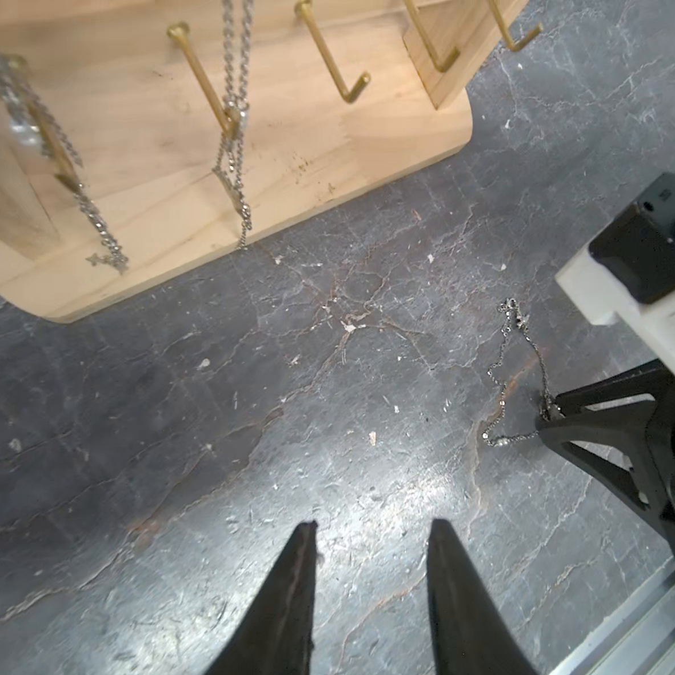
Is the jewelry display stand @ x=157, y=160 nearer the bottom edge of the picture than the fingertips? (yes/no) No.
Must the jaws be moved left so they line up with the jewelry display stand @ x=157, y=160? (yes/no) Yes.
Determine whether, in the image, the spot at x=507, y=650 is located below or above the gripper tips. Below.
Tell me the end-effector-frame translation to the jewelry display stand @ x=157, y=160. Left by 3.6 inches, up by 3.0 inches, forward by 4.6 inches.
